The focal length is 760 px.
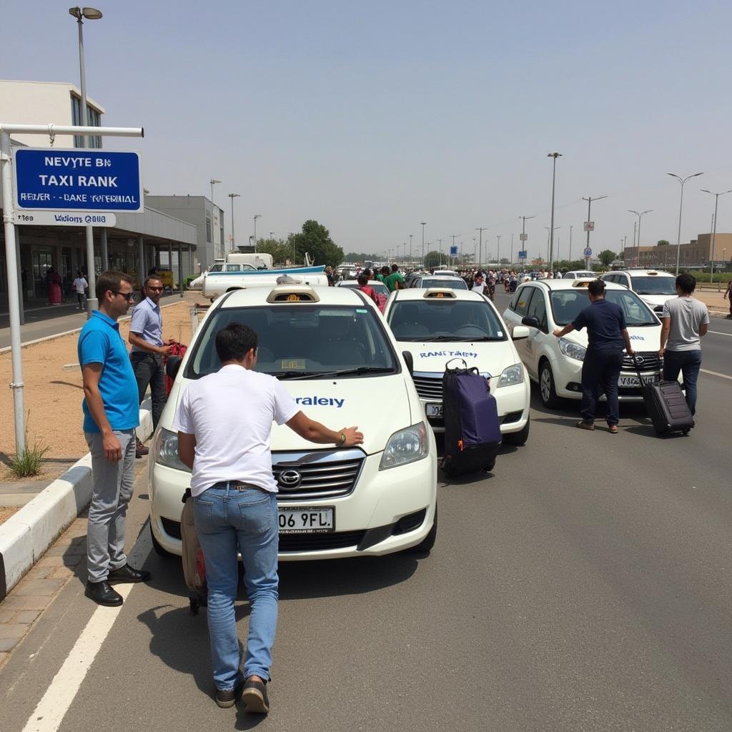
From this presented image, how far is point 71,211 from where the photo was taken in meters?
6.98

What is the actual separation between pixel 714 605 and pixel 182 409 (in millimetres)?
3191

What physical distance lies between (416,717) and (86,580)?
255 centimetres

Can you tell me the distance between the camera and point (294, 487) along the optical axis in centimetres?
425

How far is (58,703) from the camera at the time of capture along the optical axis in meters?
3.39

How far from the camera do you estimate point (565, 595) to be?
177 inches

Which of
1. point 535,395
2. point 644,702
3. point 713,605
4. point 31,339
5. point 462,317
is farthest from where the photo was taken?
point 31,339

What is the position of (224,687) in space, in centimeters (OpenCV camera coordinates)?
(-62, 142, 337)

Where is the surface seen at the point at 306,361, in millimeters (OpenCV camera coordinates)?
(-447, -35, 5719)

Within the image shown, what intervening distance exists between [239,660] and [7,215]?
4.95m

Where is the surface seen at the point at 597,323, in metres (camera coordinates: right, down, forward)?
(2.69, -0.49, 8.85)

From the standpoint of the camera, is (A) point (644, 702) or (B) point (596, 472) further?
(B) point (596, 472)

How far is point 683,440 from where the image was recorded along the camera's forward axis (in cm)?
878

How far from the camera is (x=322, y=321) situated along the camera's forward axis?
20.1 feet

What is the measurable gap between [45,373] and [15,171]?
26.4ft

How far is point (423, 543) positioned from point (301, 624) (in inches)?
44.9

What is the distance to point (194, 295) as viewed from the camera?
14.6m

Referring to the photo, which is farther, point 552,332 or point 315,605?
point 552,332

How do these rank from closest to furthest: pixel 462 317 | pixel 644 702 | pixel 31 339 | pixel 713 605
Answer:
1. pixel 644 702
2. pixel 713 605
3. pixel 462 317
4. pixel 31 339

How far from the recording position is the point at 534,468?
24.4ft

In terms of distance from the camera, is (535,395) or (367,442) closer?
(367,442)

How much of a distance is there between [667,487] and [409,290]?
485cm

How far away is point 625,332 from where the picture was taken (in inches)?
352
